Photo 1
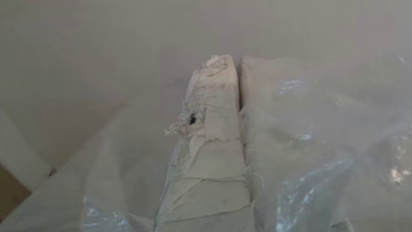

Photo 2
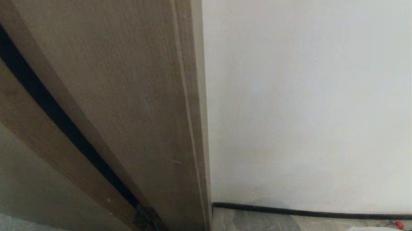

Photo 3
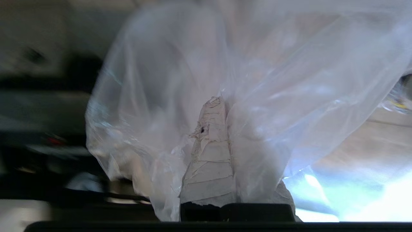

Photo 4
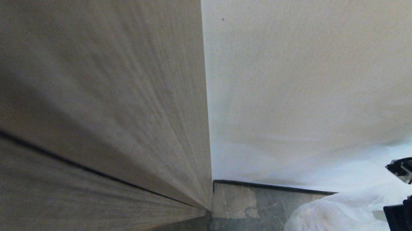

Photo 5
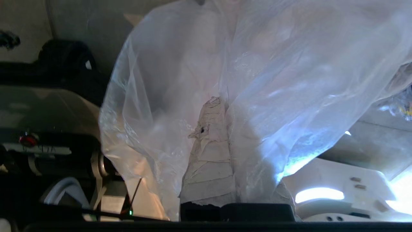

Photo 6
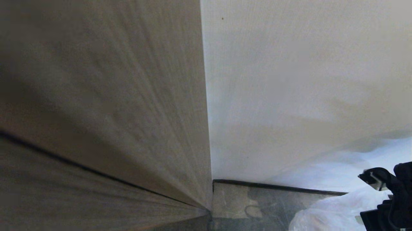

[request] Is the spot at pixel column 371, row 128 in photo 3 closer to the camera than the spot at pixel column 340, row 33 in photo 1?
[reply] no
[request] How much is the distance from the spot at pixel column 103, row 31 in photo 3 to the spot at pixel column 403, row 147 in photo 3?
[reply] around 40.1 inches
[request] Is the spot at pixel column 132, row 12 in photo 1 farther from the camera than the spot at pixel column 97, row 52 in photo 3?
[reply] no
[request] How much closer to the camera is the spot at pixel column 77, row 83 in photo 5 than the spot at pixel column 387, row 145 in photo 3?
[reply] 12.8 inches
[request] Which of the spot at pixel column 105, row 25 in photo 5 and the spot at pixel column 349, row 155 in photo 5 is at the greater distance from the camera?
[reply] the spot at pixel column 349, row 155 in photo 5
